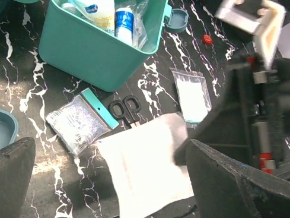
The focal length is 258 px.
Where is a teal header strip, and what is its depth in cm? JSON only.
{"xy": [99, 109], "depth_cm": 41.8}
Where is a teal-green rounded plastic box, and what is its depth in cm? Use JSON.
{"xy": [98, 58], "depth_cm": 36.6}
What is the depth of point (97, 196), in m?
0.363
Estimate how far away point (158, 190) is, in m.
0.263
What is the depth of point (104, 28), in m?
0.408
